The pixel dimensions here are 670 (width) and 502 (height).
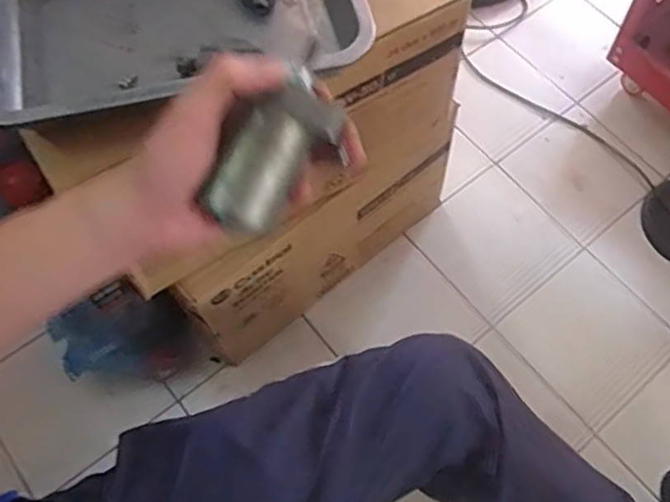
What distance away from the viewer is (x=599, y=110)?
3.554 ft

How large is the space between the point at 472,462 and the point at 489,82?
0.717m

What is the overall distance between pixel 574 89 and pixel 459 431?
2.448 feet

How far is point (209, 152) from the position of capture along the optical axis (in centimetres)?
37.7

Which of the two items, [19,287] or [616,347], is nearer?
[19,287]

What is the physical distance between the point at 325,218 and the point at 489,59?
544 mm

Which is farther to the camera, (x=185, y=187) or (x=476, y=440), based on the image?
(x=476, y=440)

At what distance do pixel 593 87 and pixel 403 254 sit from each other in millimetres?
473

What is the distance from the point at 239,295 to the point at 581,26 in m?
0.832

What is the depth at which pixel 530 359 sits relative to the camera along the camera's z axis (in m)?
0.911

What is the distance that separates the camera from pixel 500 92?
110.0cm

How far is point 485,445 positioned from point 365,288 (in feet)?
1.275

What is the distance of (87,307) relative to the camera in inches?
34.12

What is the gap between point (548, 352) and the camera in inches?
35.97

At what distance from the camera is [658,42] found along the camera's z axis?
40.53 inches

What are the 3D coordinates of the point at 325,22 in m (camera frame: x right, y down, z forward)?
(-0.008, -0.205, 0.587)

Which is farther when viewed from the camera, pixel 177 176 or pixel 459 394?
pixel 459 394

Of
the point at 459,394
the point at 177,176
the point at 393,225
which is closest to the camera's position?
the point at 177,176

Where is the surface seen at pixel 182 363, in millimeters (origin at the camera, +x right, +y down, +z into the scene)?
(-195, 145, 886)

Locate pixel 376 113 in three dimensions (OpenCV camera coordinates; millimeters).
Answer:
(44, -141, 667)

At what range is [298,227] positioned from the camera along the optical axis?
0.759 m

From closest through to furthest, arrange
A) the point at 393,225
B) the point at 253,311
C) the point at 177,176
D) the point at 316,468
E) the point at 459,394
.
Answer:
the point at 177,176 → the point at 316,468 → the point at 459,394 → the point at 253,311 → the point at 393,225

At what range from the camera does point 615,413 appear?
2.835 ft
